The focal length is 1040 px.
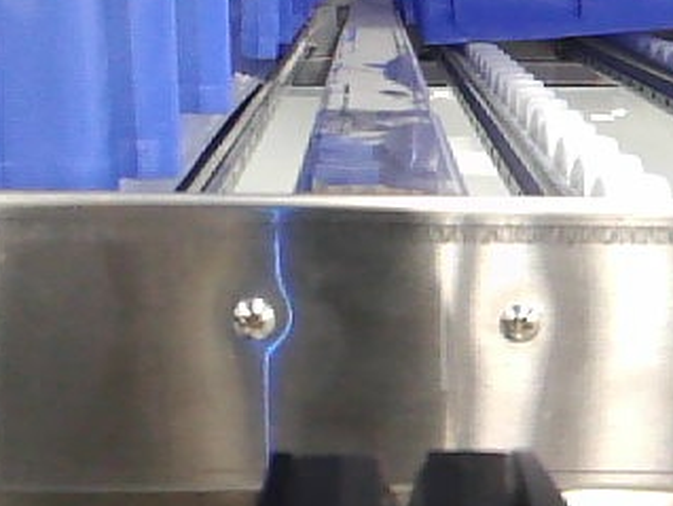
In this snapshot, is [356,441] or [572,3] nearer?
[356,441]

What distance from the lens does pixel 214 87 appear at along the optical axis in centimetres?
41.0

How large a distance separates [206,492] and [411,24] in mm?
704

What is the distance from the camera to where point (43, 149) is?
10.41 inches

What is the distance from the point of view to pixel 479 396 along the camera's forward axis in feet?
0.751

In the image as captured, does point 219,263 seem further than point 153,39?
No

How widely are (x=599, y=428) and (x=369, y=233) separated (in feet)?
0.224

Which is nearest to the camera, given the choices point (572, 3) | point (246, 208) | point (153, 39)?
point (246, 208)

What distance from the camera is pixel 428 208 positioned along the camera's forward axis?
0.734ft

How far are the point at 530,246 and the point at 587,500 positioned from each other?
0.203 feet

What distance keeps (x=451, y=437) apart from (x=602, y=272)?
5.0 centimetres

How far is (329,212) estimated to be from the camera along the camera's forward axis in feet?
0.729

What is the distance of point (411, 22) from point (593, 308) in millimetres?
698

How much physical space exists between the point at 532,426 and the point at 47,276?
110mm

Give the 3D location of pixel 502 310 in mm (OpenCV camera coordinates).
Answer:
(36, 12, 227)

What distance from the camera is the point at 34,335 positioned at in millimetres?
230

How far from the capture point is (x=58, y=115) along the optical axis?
263 mm

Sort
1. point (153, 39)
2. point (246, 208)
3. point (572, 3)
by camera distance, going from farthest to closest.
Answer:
point (572, 3) > point (153, 39) > point (246, 208)

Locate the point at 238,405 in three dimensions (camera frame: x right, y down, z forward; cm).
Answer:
(-2.1, 3.3, 23.1)

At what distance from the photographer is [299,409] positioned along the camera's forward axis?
23.2cm

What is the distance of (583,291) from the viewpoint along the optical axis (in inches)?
8.83

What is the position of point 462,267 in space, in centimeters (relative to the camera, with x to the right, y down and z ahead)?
(2.7, 0.3, 22.5)

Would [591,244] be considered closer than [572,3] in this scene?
Yes
